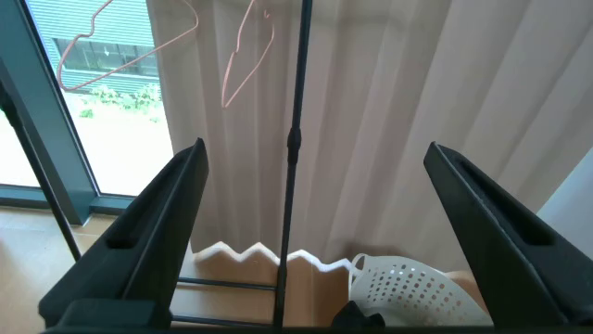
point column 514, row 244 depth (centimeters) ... 11.8
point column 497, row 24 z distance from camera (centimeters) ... 75.0
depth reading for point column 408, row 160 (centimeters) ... 101.7
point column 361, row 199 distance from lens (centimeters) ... 118.0
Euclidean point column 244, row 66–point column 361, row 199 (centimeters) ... 66.0
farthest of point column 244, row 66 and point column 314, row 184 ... point column 314, row 184
